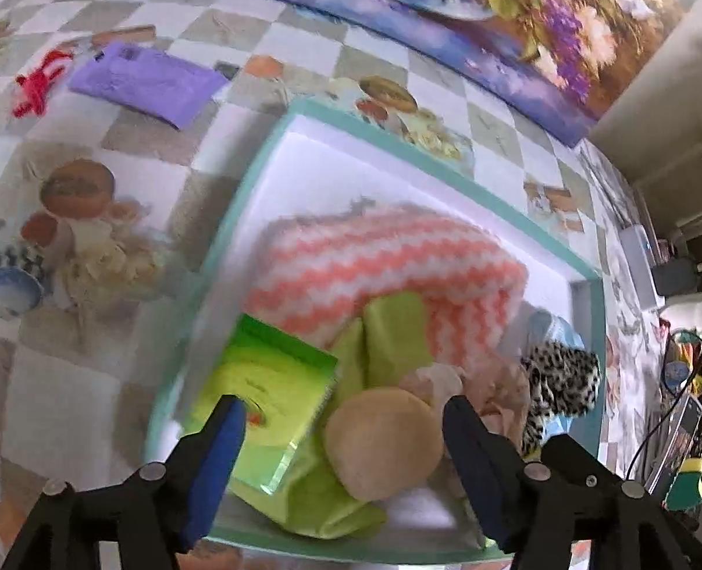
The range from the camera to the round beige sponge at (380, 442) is 0.14 m.
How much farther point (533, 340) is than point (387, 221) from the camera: 0.04 m.
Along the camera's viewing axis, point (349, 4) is 0.28 m out.
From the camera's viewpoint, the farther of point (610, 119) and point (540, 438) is point (610, 119).
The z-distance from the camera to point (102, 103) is 0.18 m.
